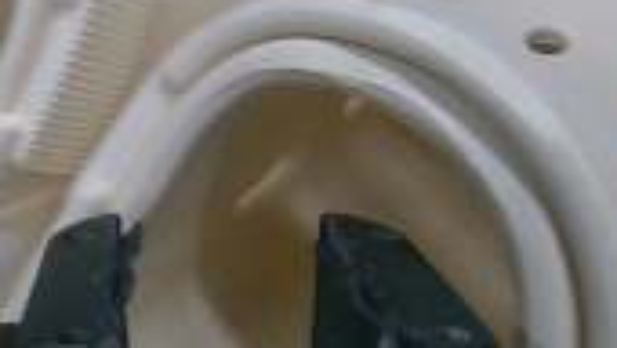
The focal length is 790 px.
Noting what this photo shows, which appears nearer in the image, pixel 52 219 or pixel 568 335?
pixel 568 335

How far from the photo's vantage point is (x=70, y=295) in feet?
0.264

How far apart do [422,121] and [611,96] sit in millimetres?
46

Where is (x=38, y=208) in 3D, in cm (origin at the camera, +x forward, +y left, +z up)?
(13.7, 4.9, -0.6)

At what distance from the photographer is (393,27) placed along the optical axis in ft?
0.348

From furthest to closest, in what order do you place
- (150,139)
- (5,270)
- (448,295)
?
1. (5,270)
2. (150,139)
3. (448,295)

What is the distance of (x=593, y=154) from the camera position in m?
0.106

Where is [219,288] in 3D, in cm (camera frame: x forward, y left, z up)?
(17.8, 2.0, -2.6)

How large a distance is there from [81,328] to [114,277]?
12mm

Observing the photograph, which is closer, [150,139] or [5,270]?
[150,139]

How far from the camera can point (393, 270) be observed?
9.2 cm

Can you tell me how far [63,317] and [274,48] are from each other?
5.1 cm

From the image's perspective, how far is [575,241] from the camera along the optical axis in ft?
0.347

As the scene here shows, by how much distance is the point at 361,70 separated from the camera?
0.108m

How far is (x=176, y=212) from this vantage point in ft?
0.441

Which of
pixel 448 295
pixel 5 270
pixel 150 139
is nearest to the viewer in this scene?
pixel 448 295

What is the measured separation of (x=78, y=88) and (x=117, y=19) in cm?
1.3

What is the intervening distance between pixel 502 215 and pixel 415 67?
0.072ft

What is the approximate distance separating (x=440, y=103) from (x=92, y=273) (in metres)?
0.050

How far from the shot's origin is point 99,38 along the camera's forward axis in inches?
4.94

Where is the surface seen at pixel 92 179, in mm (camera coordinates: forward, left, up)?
(112, 32, -1)

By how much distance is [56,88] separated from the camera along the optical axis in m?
0.122

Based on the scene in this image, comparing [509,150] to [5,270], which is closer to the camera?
[509,150]
